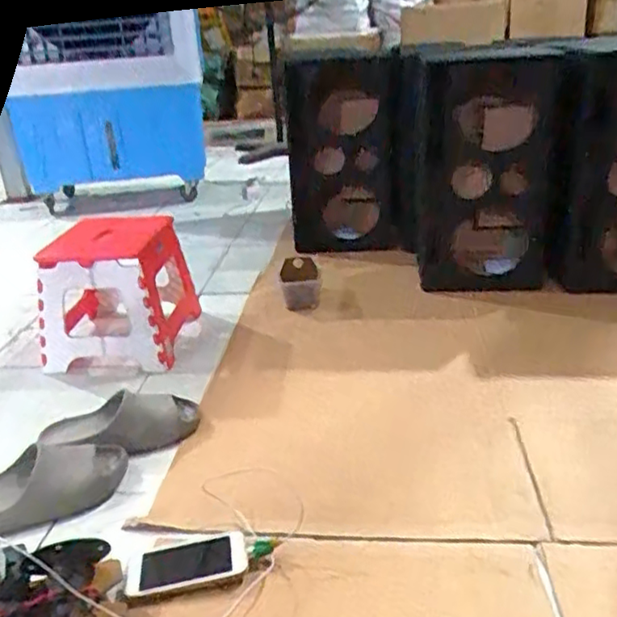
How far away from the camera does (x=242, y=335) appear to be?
4.551ft

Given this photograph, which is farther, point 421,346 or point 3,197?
point 3,197

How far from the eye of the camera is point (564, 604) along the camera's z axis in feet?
2.594

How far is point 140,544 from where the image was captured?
2.932ft

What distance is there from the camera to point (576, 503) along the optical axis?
35.64 inches

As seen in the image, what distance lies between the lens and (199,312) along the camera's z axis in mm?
1523

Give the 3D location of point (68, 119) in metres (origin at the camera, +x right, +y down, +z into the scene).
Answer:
(-0.901, -0.710, 2.402)

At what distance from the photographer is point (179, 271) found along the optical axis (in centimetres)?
150.8

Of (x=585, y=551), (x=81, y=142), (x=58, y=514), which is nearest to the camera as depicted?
(x=585, y=551)

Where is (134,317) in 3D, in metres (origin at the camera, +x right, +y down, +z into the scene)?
(-0.344, 0.018, 1.265)

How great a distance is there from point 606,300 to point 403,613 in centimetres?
86.7

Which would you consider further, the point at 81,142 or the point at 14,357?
the point at 81,142

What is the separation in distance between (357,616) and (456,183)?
1004 millimetres

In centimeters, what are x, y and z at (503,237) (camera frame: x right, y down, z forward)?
(47.0, -17.2, 154.6)

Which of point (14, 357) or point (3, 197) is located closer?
point (14, 357)

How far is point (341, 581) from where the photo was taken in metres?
0.831

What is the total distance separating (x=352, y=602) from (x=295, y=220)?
1.469 metres

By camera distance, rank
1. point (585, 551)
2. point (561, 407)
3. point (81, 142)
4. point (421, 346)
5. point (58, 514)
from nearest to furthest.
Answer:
point (585, 551), point (58, 514), point (561, 407), point (421, 346), point (81, 142)

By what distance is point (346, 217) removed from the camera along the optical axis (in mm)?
1905

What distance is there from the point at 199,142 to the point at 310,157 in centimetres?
65.9

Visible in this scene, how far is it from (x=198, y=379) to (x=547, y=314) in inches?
30.99

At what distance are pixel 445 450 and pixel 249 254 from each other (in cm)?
106.8

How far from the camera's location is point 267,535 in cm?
90.2
